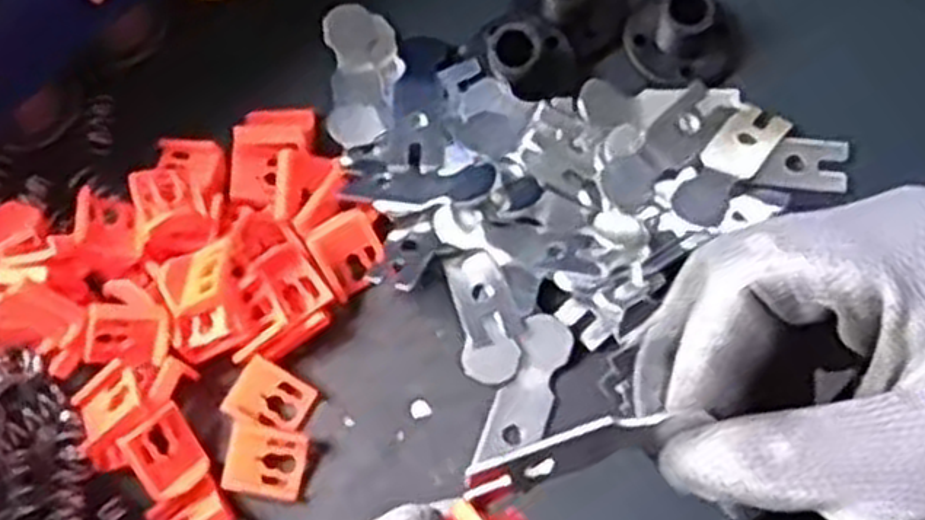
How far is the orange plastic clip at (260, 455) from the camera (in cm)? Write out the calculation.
Edges: (225, 453), (307, 470)
Actual size ≈ 3.0 cm
Size in pixels = sqrt((307 - 225)^2 + (470 - 453)^2) = 84 px
Focal length ≈ 1090 px
Depth = focal length * actual size / size in pixels = 1090 * 3.0 / 84 = 38.9 cm
